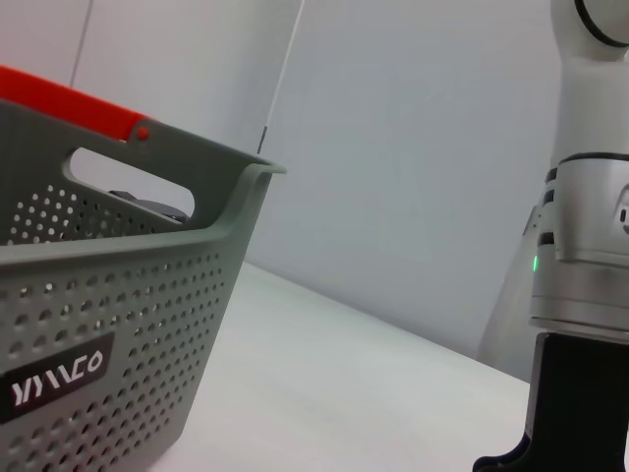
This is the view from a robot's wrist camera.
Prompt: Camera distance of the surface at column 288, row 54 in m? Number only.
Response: 0.849

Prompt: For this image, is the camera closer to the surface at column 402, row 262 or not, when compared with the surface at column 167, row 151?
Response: No

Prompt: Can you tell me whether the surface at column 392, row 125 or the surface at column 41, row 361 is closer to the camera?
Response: surface at column 41, row 361

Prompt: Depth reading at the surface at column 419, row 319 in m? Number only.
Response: 0.836

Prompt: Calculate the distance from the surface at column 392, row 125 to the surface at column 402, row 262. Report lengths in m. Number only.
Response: 0.189

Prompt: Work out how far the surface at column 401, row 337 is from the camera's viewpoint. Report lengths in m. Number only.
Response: 0.767

